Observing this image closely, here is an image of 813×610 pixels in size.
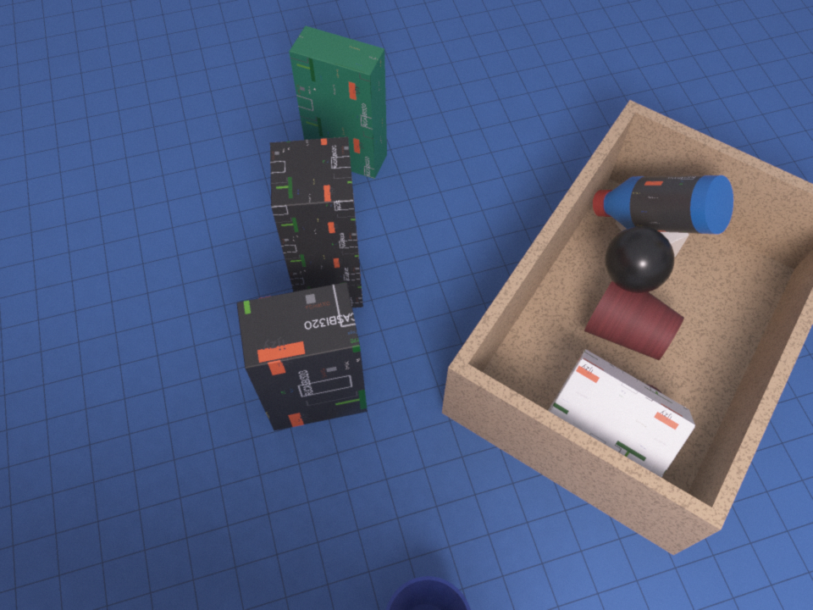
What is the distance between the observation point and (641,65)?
1.015 m

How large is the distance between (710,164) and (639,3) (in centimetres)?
37.5

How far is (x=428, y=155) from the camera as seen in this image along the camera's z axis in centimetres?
94.1

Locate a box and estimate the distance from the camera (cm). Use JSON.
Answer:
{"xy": [342, 94], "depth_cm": 81.0}

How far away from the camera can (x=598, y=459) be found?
0.645 m

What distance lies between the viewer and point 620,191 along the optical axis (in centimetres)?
80.1

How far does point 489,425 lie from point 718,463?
0.211m

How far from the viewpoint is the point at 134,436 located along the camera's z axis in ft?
2.524

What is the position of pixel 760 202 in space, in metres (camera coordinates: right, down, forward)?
(0.383, -0.111, 0.817)

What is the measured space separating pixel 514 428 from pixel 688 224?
27.0 cm

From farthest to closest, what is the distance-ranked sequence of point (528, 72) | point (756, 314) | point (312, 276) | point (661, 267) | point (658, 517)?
1. point (528, 72)
2. point (756, 314)
3. point (312, 276)
4. point (661, 267)
5. point (658, 517)

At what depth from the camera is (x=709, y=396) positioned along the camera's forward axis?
0.791 metres

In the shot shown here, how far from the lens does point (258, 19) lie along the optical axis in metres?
1.049

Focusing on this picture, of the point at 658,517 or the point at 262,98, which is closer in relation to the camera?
the point at 658,517

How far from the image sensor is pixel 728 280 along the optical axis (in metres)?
0.857

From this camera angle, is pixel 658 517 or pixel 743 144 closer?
pixel 658 517

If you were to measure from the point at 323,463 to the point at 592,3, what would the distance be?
29.47 inches

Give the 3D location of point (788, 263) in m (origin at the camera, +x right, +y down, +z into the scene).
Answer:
(0.437, -0.048, 0.861)
